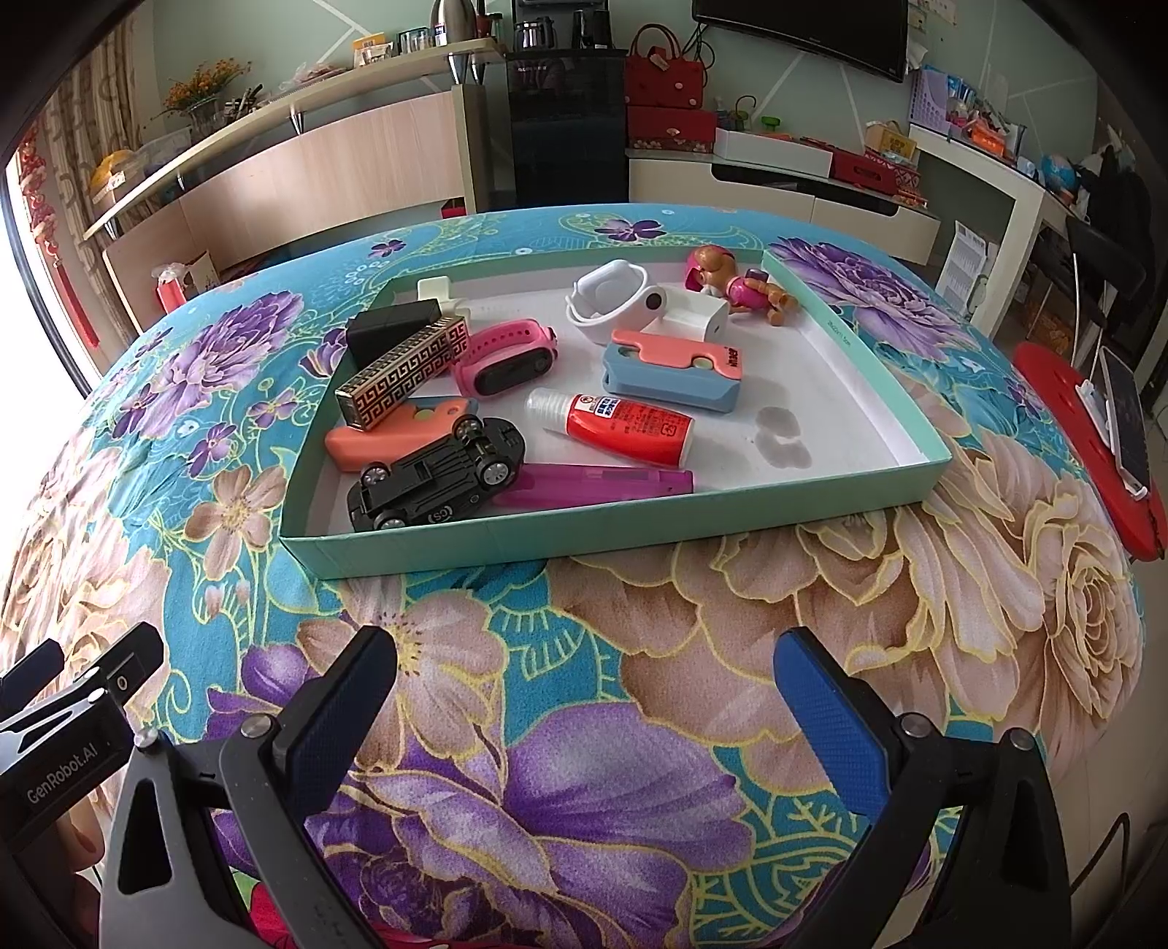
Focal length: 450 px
Q: If a finger tracing straight across the picture must touch the glue bottle at (621, 425) before the toy car, does it start from the right or left?
A: right
Q: Scanning the image like a line of English text, which would you come to first, the harmonica or the glue bottle at (621, 425)?
A: the harmonica
Q: If the camera swivels sideways, in which direction, left or right, is the orange case at (395, 436) lost before it is ever centred?
A: right
